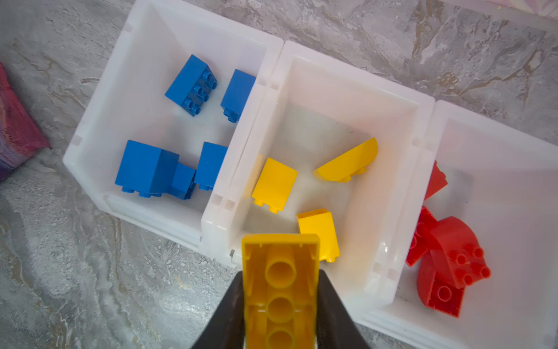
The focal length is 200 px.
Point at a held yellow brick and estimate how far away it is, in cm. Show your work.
Position in the image: (280, 289)
Endpoints: (243, 291), (317, 291)
Size in pixels = 317 - 243 = 74 px
Real size: about 3.0 cm
Depth = focal length * real size / size in pixels = 200 * 3.0 / 74 = 8.1 cm
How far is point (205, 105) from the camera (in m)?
0.226
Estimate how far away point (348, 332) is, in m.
0.061
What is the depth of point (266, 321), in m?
0.083
